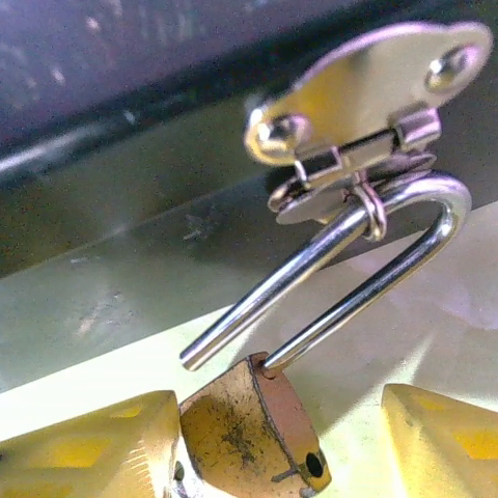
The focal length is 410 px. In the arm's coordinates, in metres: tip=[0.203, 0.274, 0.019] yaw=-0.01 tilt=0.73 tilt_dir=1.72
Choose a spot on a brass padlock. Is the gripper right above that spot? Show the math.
Brass padlock: at (252, 445)
Where the gripper would land: (280, 407)
Gap right in the image ~ -0.005 m
Gap up in the image ~ -0.007 m
Image right, in the arm's axes = (cos(yaw), sin(yaw)) = (cos(-0.01), sin(-0.01)) = (1.000, -0.010)
Image up, in the arm's axes = (-sin(yaw), cos(yaw)) = (0.010, 1.000)
Move = gap right * image right + gap up * image up = -0.005 * (1.000, -0.010) + (-0.007) * (0.010, 1.000) = (-0.005, -0.007) m
New position = tip + move = (0.203, 0.274) + (-0.005, -0.007) = (0.198, 0.267) m
Distance to move = sqrt((-0.005)**2 + (-0.007)**2) = 0.009 m
Lined up (within 0.02 m)? 0.009 < 0.02, so yes
